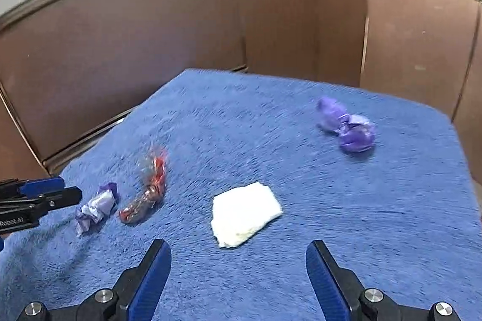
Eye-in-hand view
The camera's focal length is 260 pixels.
Q: If you faced the camera, which of your ears, left or right, would be farther from the small purple wrapper at (95, 207)?
A) right
B) left
A: B
Q: If motion from the small purple wrapper at (95, 207)'s position to the white tissue at (245, 214)'s position continued one more equal step, would it end up to the right or left of the white tissue at (245, 214)?
A) left
B) right
A: B
